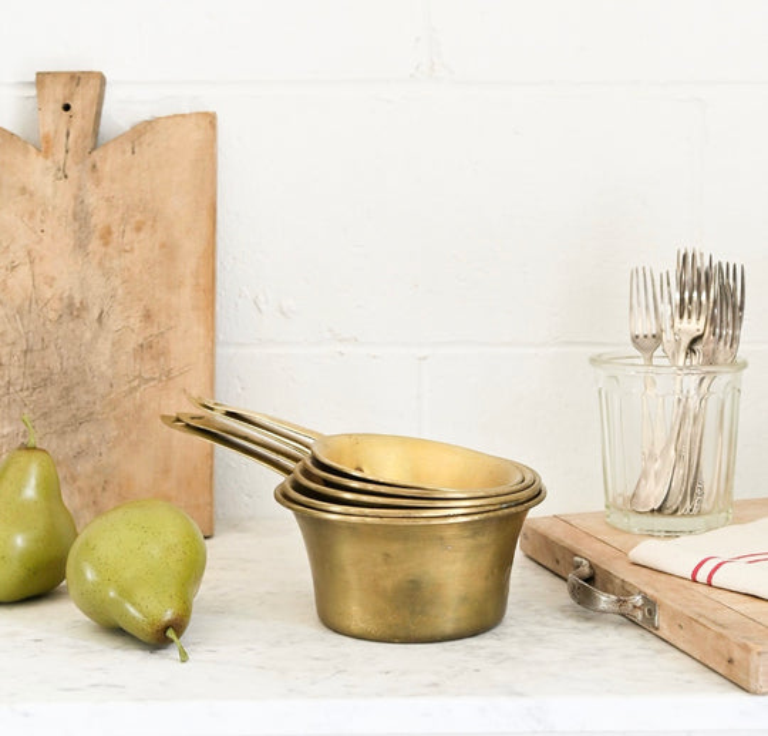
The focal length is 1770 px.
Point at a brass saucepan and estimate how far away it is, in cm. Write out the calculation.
Location: (333, 493)
Opposite edges: (165, 422), (532, 496)
Apparent size = √((532 - 165)² + (496 - 422)²) = 374 px
True size ≈ 24.3 cm
Depth = focal length · true size / apparent size = 1770 · 24.3 / 374 = 115.0 cm
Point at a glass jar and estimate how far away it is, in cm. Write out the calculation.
Location: (667, 443)
Opposite edges: (660, 360), (676, 534)
Apparent size = √((676 - 660)² + (534 - 360)²) = 175 px
True size ≈ 12.4 cm
Depth = focal length · true size / apparent size = 1770 · 12.4 / 175 = 125.4 cm
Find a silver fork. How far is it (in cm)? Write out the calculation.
Location: (681, 353)
Opposite edges: (670, 513), (693, 251)
Apparent size = √((693 - 670)² + (513 - 251)²) = 263 px
True size ≈ 18.6 cm
Depth = focal length · true size / apparent size = 1770 · 18.6 / 263 = 125.2 cm
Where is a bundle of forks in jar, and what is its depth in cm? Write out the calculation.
Location: (690, 350)
Opposite edges: (664, 513), (696, 251)
Apparent size = √((696 - 664)² + (513 - 251)²) = 264 px
True size ≈ 18.7 cm
Depth = focal length · true size / apparent size = 1770 · 18.7 / 264 = 125.4 cm
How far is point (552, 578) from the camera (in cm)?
123.2
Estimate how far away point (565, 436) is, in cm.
142.0
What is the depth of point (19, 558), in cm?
114.6
